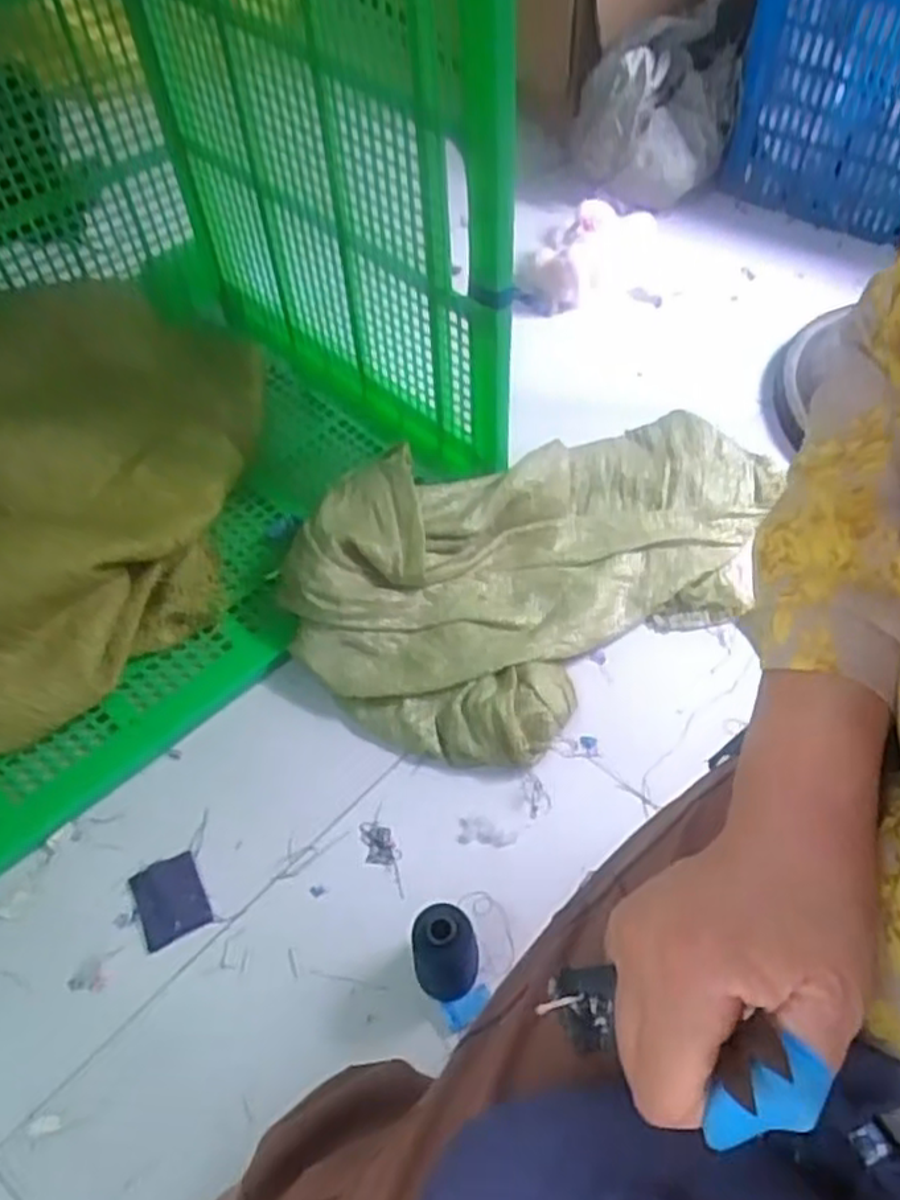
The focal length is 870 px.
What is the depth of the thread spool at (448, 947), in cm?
74.6
